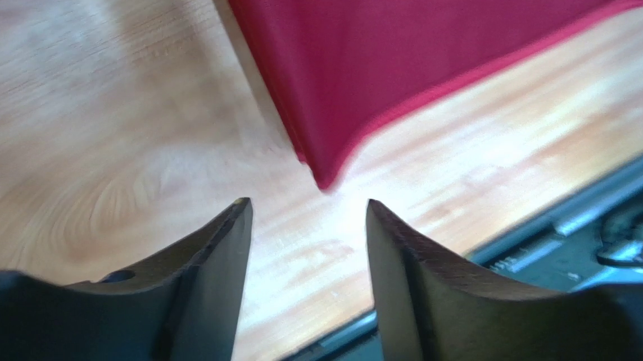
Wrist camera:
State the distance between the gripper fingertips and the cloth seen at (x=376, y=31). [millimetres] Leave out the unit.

91

